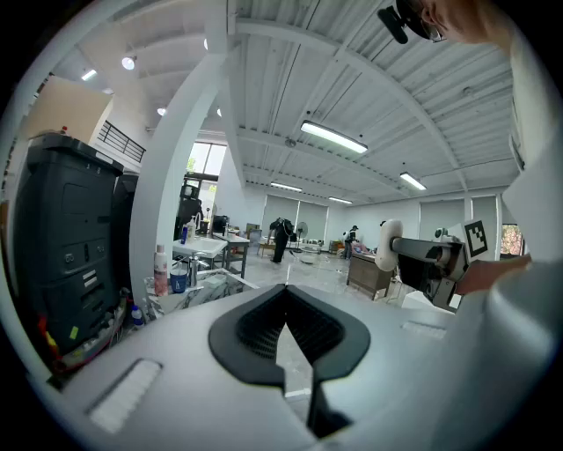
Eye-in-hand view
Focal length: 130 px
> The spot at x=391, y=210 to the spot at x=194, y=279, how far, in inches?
222.0 inches
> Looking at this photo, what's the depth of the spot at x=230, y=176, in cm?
495.3 centimeters
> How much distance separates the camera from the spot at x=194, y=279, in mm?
544 millimeters
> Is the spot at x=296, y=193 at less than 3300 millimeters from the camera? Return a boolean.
false
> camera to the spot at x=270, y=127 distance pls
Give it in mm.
2110 millimeters
